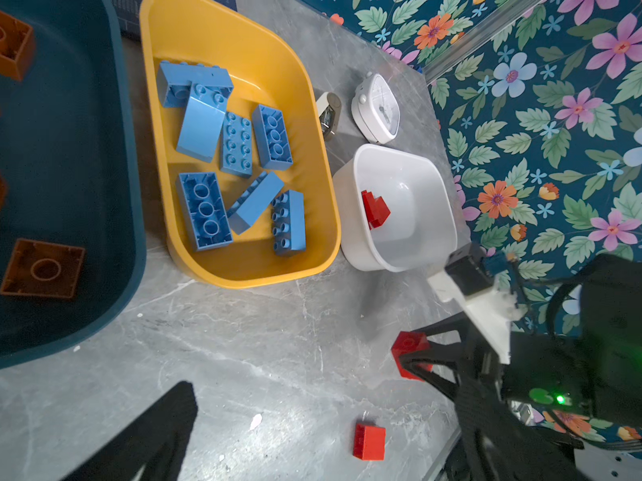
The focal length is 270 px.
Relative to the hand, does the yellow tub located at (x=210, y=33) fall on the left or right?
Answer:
left
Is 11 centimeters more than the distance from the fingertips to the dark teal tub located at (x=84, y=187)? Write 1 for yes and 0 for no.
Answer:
0
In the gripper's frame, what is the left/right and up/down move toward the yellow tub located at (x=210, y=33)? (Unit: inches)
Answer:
left: 4.8 inches and up: 5.5 inches
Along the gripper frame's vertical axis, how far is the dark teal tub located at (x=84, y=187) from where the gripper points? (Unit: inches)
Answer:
up: 1.2 inches
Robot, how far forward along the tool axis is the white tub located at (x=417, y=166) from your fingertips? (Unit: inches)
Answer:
approx. 16.1 inches
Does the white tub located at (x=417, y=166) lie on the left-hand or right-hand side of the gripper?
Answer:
right
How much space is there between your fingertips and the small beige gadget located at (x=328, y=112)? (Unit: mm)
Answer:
approx. 374 millimeters
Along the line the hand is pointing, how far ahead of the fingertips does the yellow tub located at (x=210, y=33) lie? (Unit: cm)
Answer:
approx. 25.9 centimeters
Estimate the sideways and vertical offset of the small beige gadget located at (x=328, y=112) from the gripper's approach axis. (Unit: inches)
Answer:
left: 0.3 inches and up: 2.7 inches
